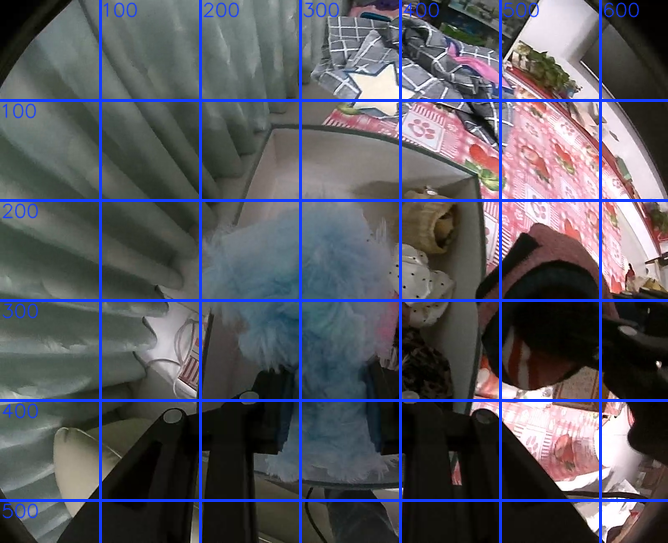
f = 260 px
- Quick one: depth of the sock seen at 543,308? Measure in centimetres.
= 7
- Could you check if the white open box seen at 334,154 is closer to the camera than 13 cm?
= no
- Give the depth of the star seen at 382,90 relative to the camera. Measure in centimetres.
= 31
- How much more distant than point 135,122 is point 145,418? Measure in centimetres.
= 38
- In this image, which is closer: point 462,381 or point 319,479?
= point 319,479
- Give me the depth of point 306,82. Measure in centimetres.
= 102
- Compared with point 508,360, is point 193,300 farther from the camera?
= yes
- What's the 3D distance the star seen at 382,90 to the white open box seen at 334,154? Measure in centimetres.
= 21
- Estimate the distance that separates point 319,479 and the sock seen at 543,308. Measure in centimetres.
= 18
